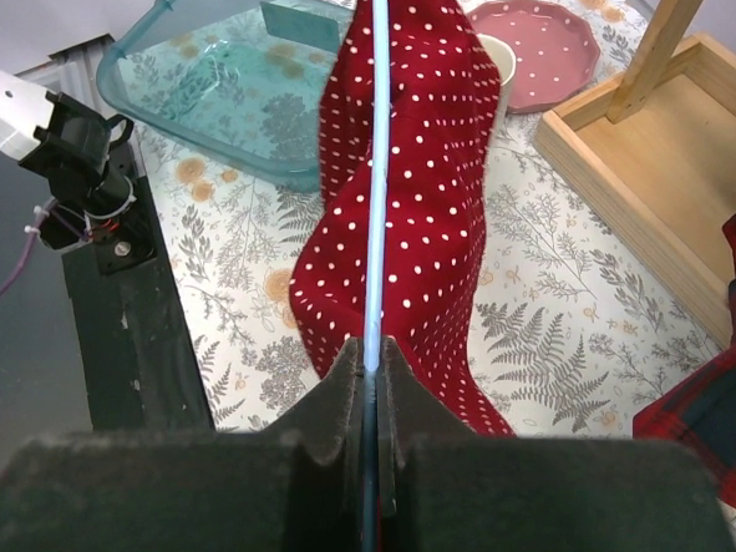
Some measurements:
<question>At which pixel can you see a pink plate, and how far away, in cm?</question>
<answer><539, 38>, 65.5 cm</answer>
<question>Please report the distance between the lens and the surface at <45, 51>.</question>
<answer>It's 74.2 cm away.</answer>
